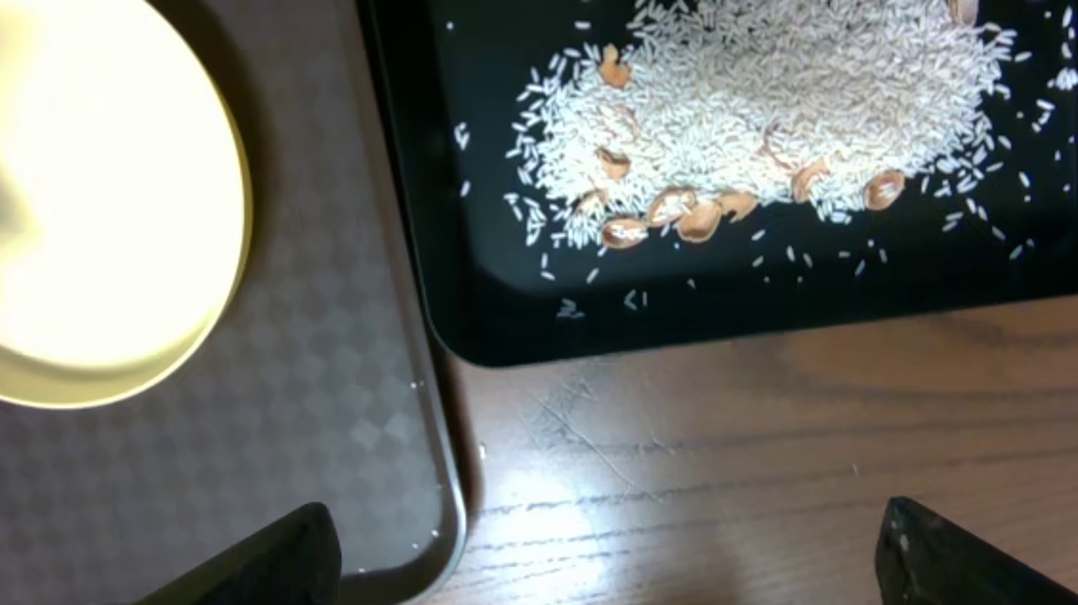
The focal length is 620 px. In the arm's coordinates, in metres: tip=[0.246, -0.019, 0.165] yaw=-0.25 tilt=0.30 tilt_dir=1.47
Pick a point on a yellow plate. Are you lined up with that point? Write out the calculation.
Yellow plate: at (119, 172)
Going straight down, the gripper lands at: (616, 353)
Offset right in the picture ≈ -0.219 m
Offset up in the picture ≈ 0.077 m
Picture right, in the arm's axes = (cos(yaw), sin(yaw)) = (cos(-0.25), sin(-0.25)) = (0.969, -0.247)
Picture up, in the arm's axes = (-sin(yaw), cos(yaw)) = (0.247, 0.969)
Move = offset right * picture right + offset up * picture up = -0.219 * (0.969, -0.247) + 0.077 * (0.247, 0.969) = (-0.193, 0.129) m
Goal = tip + move = (0.246, -0.019) + (-0.193, 0.129) = (0.053, 0.110) m
Length of the move = sqrt((-0.193)^2 + 0.129^2) = 0.232 m
Lined up (within 0.02 m)? 0.232 >= 0.02, so no
